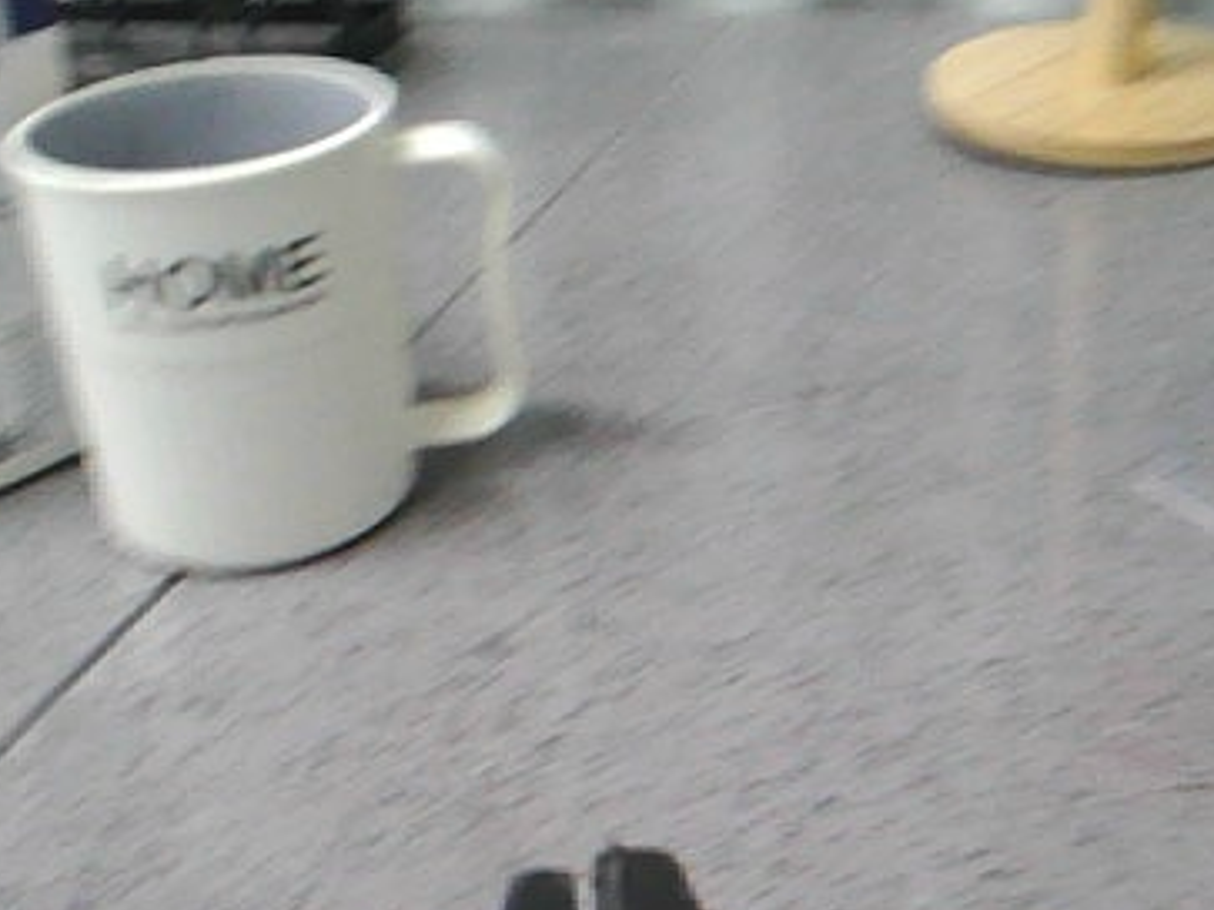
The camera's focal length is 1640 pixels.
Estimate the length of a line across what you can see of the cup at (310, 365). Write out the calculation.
Real size: about 11.7 cm
Opposite edges: (223, 61), (359, 534)
Size in the image = sqrt((359 - 223)^2 + (534 - 61)^2) = 492 px
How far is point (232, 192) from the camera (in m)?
0.334
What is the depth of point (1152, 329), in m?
0.456
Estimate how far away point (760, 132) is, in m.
0.620
